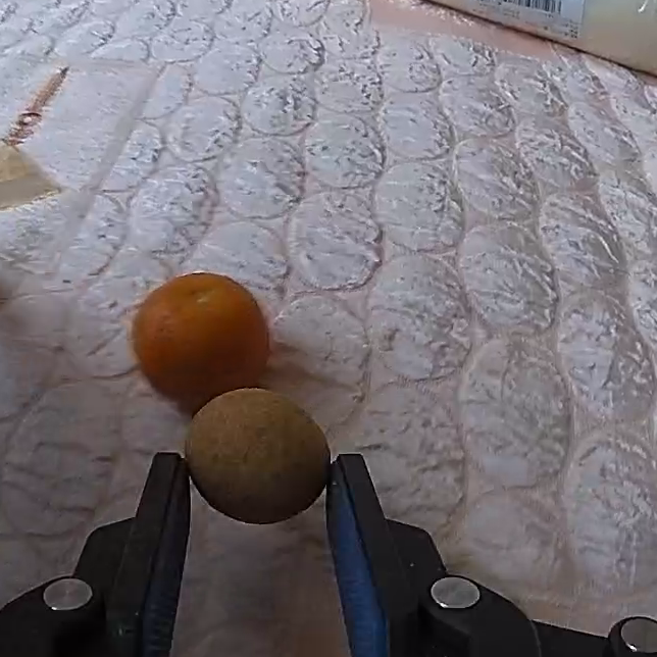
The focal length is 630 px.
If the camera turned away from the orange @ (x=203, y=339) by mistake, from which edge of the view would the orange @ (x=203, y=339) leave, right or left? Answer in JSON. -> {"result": "left"}
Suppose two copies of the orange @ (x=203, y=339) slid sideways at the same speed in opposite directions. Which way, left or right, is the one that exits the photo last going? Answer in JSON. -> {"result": "right"}
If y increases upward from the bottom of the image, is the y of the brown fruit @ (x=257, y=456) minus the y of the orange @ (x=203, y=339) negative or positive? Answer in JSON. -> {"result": "negative"}
